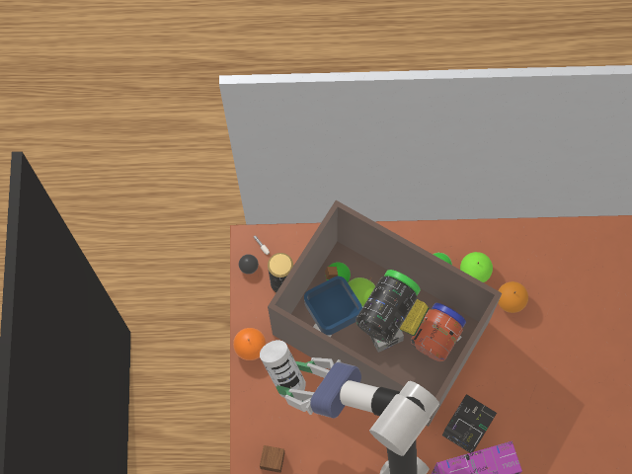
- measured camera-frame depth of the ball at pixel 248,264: 2.67 metres.
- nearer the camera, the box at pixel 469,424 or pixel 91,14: The box at pixel 469,424.
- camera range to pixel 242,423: 2.61 metres.
